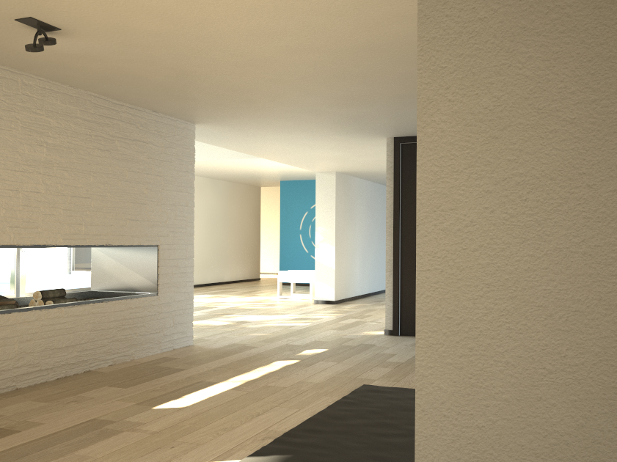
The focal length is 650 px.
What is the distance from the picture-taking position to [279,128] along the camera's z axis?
5.99 metres

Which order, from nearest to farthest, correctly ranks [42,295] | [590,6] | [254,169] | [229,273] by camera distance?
[590,6] → [42,295] → [254,169] → [229,273]

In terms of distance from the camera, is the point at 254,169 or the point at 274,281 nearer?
the point at 254,169

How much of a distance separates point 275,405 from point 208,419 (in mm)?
434

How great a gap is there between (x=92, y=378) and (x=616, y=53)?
3999 mm

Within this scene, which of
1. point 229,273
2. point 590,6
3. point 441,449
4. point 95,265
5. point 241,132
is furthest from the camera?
point 229,273

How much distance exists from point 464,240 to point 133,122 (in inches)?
165

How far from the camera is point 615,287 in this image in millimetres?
1162

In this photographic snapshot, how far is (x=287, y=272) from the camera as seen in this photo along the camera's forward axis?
10.4 m

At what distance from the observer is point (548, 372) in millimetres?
1205

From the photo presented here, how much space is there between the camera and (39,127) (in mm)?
4203

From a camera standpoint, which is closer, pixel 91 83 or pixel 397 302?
pixel 91 83

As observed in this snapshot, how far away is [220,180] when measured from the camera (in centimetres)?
1372

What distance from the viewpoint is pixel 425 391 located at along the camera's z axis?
4.26 ft

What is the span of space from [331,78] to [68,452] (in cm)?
260

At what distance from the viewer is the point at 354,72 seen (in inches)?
157

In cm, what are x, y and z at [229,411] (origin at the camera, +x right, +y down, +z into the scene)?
(-42, 97, 353)

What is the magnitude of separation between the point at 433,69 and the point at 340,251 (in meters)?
8.43

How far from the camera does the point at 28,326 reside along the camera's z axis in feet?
13.5

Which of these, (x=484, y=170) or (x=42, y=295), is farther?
(x=42, y=295)

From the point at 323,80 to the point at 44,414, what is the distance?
8.32 feet

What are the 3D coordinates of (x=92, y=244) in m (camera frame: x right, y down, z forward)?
(-1.51, 0.10, 4.64)

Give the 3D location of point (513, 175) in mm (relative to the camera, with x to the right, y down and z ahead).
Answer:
(394, -107, 1238)
